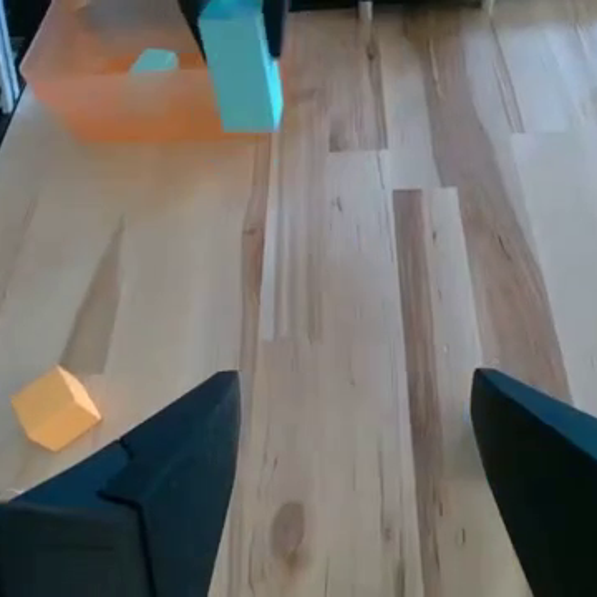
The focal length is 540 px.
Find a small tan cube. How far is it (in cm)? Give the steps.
Pixel: (55, 407)
Opposite edges: (35, 382), (75, 439)
Span in the image = √((75 − 35)² + (439 − 382)²) = 70 px
Physical span ≈ 3.9 cm
Depth = focal length × physical span / span in the image = 540 × 3.9 / 70 = 30.1 cm
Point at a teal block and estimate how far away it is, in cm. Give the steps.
Pixel: (242, 67)
Opposite edges: (211, 73), (272, 58)
Span in the image = √((272 − 211)² + (73 − 58)²) = 63 px
Physical span ≈ 3.4 cm
Depth = focal length × physical span / span in the image = 540 × 3.4 / 63 = 29.1 cm
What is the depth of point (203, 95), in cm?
38.0
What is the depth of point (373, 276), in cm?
34.3
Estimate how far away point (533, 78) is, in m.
0.419
